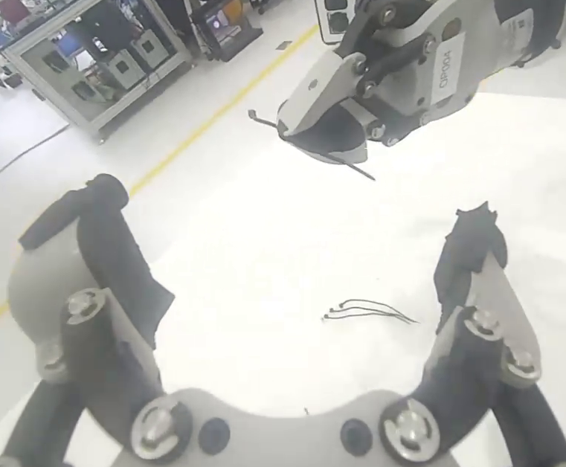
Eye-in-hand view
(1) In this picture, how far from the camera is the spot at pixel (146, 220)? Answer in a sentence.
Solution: That's 1.95 meters.
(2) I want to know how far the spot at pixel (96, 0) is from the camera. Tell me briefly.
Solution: Maybe 2.61 meters.
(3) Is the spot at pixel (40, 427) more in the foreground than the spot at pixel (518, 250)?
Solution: yep
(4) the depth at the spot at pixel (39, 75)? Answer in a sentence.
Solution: It's roughly 2.52 meters from the lens.
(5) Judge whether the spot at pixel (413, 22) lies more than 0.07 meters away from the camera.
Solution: yep
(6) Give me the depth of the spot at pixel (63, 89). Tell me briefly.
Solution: 2.69 meters or so.
